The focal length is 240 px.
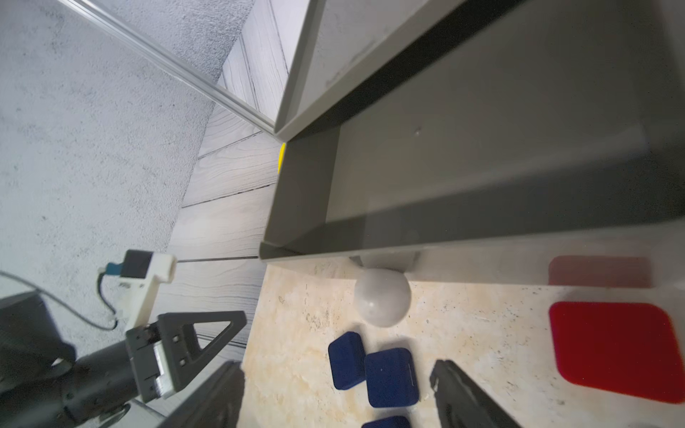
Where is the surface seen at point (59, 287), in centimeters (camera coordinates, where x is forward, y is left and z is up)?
(44.4, 51.9, -10.2)

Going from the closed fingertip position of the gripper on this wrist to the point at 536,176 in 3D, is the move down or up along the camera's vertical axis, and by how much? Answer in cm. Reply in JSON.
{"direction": "up", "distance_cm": 7.1}

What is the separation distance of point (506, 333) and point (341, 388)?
0.216 meters

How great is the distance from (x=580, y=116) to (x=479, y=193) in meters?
0.044

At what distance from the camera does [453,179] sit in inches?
5.08

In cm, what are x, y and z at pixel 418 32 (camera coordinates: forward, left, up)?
(10.4, -3.5, 7.9)

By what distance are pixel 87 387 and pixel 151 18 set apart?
25.00 inches

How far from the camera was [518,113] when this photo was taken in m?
0.113

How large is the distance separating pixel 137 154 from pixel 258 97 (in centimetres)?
30.7

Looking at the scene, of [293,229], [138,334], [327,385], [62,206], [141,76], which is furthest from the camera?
[141,76]

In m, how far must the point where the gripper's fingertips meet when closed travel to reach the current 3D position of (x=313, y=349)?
0.346

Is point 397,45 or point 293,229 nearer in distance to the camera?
point 397,45

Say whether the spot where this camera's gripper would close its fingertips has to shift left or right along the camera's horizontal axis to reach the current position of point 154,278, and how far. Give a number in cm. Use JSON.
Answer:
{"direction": "left", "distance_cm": 19.4}

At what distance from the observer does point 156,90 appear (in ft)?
1.852

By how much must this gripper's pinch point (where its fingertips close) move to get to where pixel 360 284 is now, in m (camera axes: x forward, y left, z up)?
(0.024, -0.010, 0.024)

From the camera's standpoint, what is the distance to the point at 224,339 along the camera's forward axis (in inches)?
9.34

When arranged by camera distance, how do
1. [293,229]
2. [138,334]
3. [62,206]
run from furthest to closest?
[62,206]
[138,334]
[293,229]

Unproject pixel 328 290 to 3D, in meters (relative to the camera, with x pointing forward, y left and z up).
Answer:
(0.421, 0.019, -0.103)

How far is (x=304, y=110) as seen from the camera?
0.160 meters

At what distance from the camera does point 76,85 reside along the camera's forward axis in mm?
478

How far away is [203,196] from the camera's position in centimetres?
61.1

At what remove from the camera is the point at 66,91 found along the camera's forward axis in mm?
469

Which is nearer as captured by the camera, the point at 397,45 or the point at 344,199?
the point at 397,45

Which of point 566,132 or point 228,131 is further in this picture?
point 228,131

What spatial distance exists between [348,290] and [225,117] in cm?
56.3

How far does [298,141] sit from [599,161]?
0.584 ft

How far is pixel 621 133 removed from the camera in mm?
87
